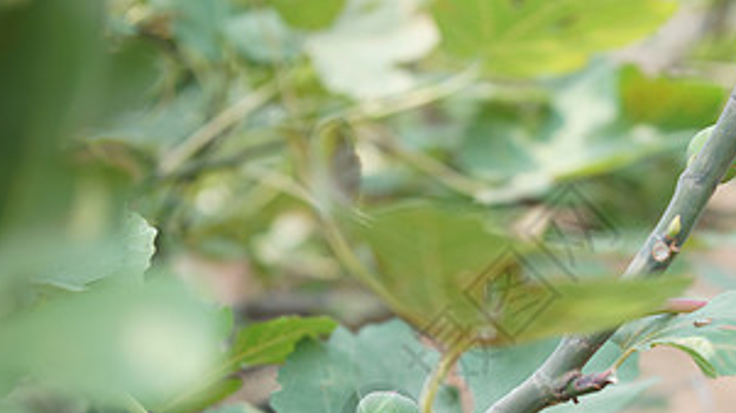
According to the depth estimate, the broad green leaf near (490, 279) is 44.4 cm from the camera.
